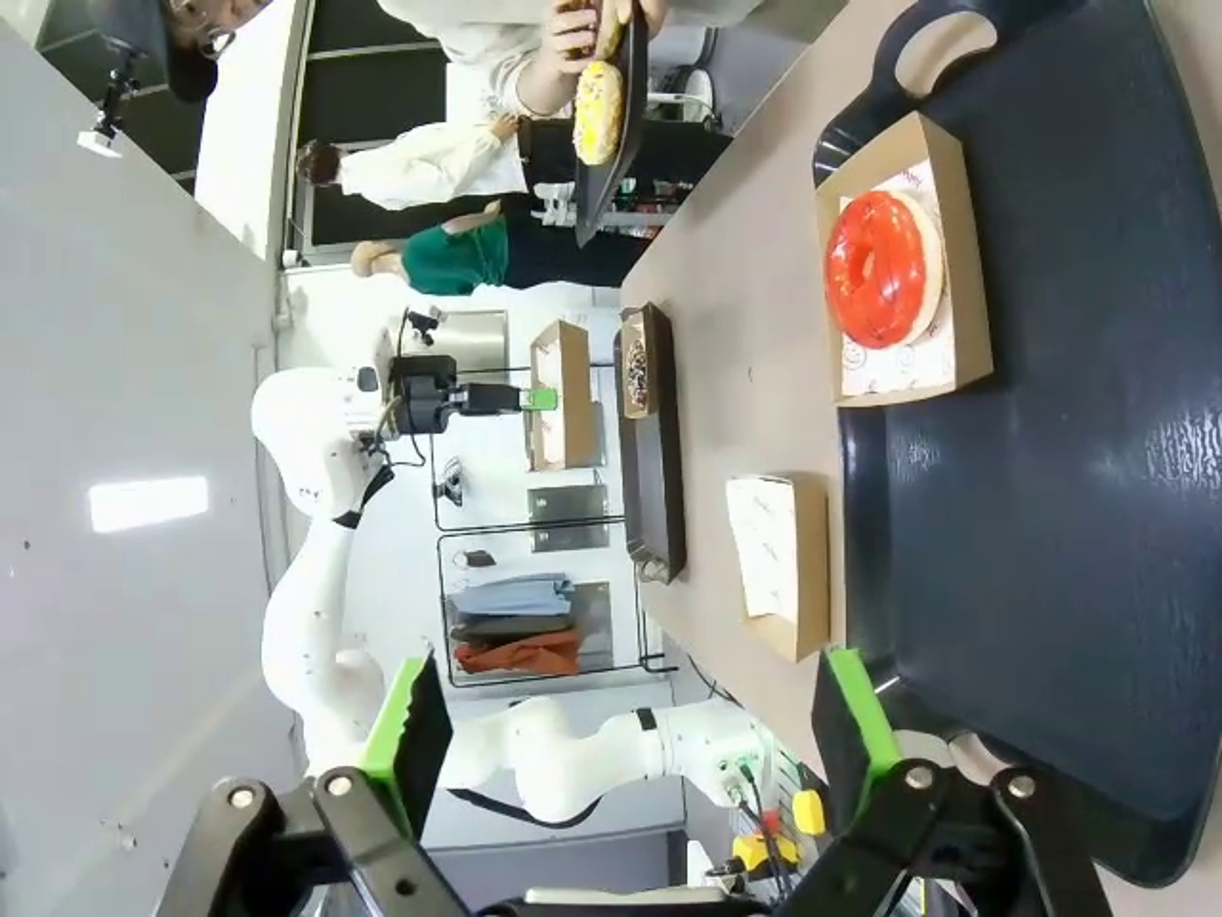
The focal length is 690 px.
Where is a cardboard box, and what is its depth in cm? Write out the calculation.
Position in the image: (760, 497)
Opposite edges: (774, 475), (795, 661)
Apparent size = sqrt((795 - 774)^2 + (661 - 475)^2) = 187 px
Real size ≈ 15.4 cm
Distance from the camera = focal length * real size / apparent size = 690 * 15.4 / 187 = 56.8 cm
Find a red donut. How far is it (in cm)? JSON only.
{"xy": [884, 249], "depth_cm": 33.8}
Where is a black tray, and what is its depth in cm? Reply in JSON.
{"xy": [1033, 514], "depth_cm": 28.8}
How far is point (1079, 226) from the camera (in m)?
0.240
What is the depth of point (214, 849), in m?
0.072
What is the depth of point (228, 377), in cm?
341.7
